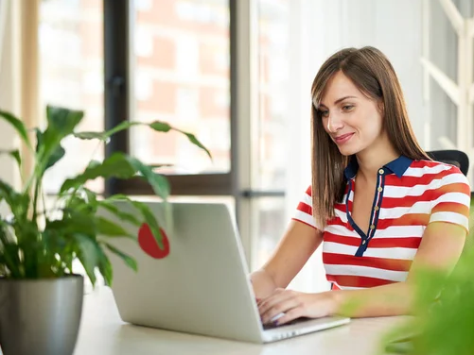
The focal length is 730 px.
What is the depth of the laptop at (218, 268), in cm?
112.6
